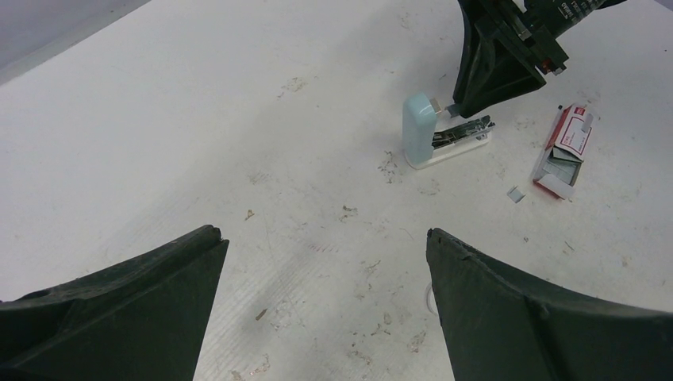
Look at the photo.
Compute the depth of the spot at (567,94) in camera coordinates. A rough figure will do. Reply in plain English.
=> The range from the camera to the spot at (567,94) is 43 centimetres.
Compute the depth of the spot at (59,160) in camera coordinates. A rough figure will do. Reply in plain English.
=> The range from the camera to the spot at (59,160) is 33 centimetres.
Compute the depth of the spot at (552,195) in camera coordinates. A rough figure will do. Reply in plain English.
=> The range from the camera to the spot at (552,195) is 38 centimetres.
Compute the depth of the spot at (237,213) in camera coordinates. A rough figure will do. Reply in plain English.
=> The range from the camera to the spot at (237,213) is 33 centimetres.
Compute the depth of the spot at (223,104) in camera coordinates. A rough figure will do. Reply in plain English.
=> The range from the camera to the spot at (223,104) is 37 centimetres.
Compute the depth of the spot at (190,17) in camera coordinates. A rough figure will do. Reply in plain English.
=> The range from the camera to the spot at (190,17) is 41 centimetres.
